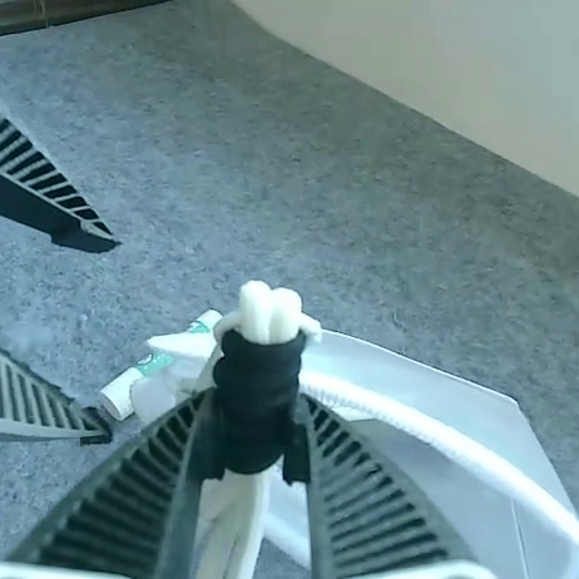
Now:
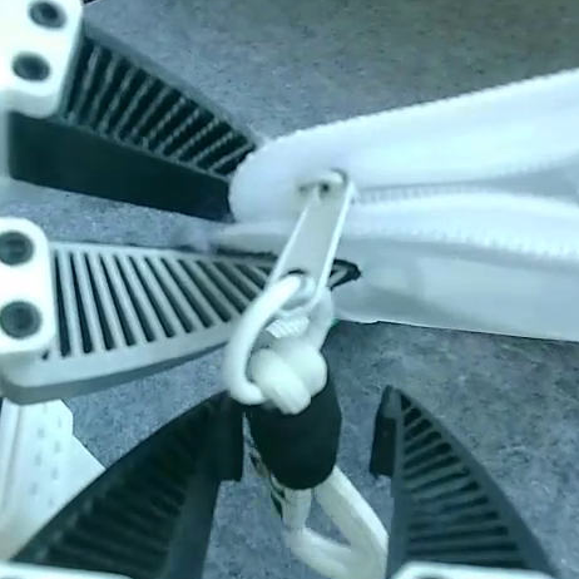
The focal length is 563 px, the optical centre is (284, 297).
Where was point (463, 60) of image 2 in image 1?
[284, 150]
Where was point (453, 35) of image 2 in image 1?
[277, 127]
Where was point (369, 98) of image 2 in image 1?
[204, 177]
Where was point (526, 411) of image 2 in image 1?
hidden
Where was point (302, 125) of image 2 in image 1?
[142, 198]
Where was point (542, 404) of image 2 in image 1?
hidden
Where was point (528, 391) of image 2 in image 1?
hidden
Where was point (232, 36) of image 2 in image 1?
[76, 107]
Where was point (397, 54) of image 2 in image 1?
[230, 139]
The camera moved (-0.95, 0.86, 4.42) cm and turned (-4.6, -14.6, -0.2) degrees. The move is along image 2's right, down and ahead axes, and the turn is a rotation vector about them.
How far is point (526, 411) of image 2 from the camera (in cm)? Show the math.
Match in image 1: hidden, so can't triangulate
Estimated depth ≈ 24.6 cm
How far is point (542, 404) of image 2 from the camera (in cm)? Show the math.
Match in image 1: hidden, so can't triangulate
Estimated depth ≈ 24.8 cm
